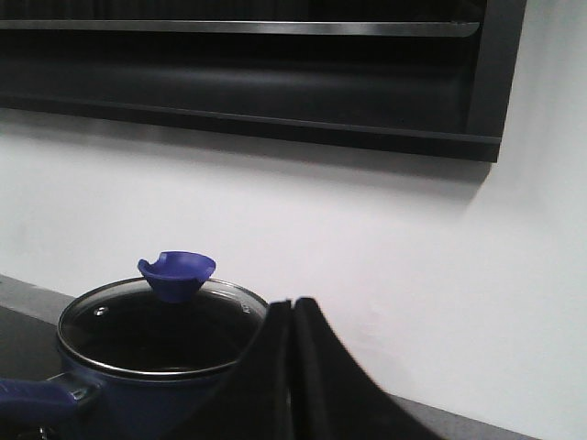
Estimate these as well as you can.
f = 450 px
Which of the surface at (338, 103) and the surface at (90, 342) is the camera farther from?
The surface at (338, 103) is the farther one.
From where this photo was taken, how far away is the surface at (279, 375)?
Close to 7.8 cm.
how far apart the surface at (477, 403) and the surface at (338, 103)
Close to 39.5 cm.
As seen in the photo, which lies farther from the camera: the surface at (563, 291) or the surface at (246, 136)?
The more distant is the surface at (246, 136).
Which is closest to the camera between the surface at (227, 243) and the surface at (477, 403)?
The surface at (477, 403) is the nearer one.
